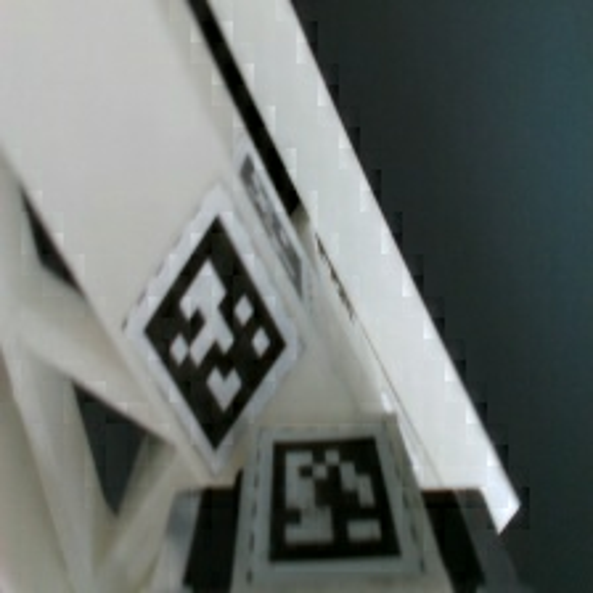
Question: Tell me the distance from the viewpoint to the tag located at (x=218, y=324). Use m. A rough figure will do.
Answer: About 0.08m.

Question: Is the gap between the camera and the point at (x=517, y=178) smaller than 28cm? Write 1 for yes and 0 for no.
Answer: 1

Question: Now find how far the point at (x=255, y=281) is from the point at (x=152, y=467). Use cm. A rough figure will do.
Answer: Close to 4cm.

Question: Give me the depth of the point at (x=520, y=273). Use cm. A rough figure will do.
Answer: The point at (x=520, y=273) sits about 19cm away.

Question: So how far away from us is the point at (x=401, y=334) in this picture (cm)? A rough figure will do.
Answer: Looks like 16cm.

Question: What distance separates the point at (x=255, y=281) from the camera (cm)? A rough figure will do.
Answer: I'd estimate 8cm.

